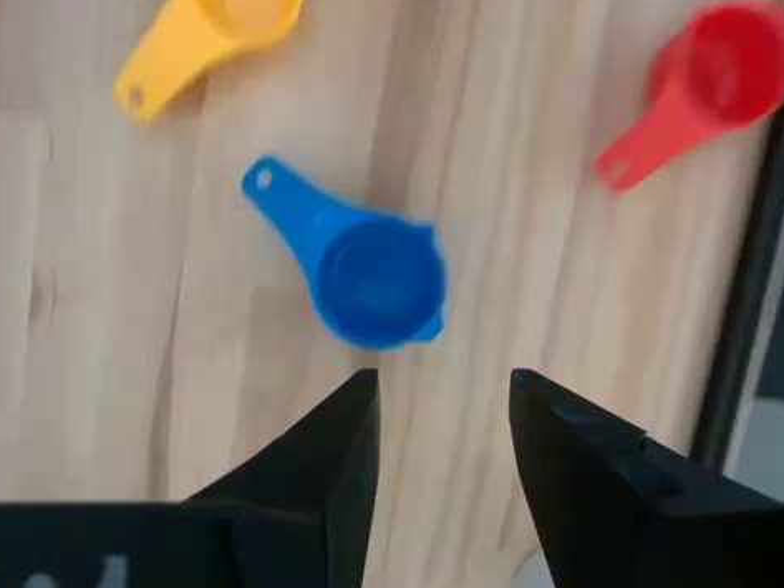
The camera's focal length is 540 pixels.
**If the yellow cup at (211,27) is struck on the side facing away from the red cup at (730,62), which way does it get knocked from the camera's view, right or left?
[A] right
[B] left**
A

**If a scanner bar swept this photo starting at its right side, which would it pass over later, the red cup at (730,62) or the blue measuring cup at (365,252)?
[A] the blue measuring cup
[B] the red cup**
A

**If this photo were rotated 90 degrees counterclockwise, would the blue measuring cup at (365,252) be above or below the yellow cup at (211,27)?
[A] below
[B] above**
B

